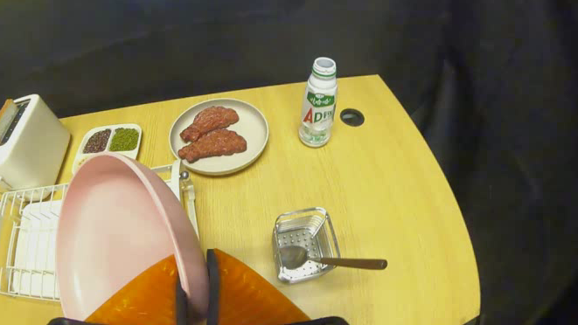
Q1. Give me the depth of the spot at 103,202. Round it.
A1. approx. 20cm

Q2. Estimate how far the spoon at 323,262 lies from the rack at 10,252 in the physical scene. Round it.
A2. approx. 59cm

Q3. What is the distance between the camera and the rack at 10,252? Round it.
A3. approx. 34cm

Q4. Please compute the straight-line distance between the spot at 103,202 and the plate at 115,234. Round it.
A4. approx. 3cm

